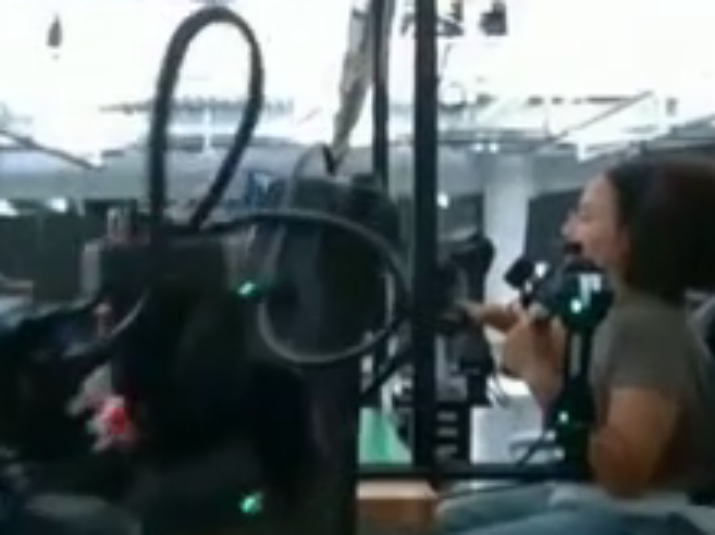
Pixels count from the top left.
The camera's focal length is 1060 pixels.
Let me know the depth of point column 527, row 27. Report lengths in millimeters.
5233

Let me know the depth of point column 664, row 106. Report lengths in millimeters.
5182

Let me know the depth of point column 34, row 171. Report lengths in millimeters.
5362

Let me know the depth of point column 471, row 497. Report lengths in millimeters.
1846

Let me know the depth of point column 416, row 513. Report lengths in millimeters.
1710

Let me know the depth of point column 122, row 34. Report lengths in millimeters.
5339

